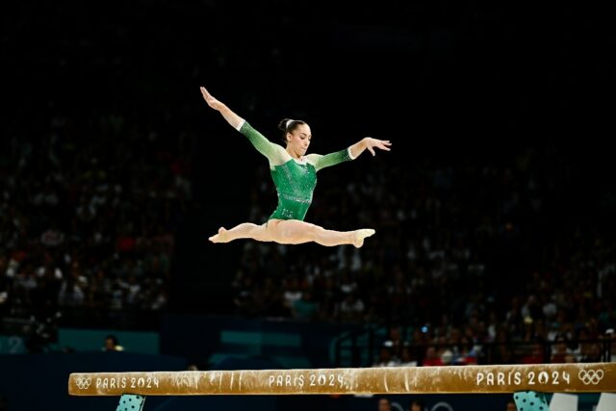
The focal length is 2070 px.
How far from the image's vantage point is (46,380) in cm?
2919

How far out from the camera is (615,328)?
27141 millimetres

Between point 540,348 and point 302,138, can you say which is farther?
point 540,348

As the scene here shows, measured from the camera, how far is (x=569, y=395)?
23.3 metres

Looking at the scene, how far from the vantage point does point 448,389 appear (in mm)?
14195

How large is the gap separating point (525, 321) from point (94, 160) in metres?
14.4

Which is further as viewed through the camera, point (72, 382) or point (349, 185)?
point (349, 185)

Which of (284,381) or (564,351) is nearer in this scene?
(284,381)

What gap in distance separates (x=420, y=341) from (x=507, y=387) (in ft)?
53.3

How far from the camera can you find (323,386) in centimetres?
1491

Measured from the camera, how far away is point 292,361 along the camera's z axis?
107 ft

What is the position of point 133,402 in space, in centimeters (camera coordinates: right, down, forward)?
(-146, 165, 1730)

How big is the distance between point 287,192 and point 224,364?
1079 centimetres

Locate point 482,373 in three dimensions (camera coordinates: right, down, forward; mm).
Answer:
(1172, 1130, 13891)

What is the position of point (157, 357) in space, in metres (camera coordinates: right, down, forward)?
(-2.05, 2.07, 28.19)

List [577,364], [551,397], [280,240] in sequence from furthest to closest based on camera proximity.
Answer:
[551,397], [280,240], [577,364]

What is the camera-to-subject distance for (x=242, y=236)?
17375 mm

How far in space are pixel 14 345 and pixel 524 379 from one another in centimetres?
2007

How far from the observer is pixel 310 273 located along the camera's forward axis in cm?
3666

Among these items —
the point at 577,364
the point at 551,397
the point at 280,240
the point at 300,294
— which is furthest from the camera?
the point at 300,294

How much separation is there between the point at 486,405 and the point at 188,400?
3838 millimetres

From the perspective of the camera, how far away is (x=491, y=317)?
30625 mm

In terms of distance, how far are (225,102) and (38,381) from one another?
5513mm
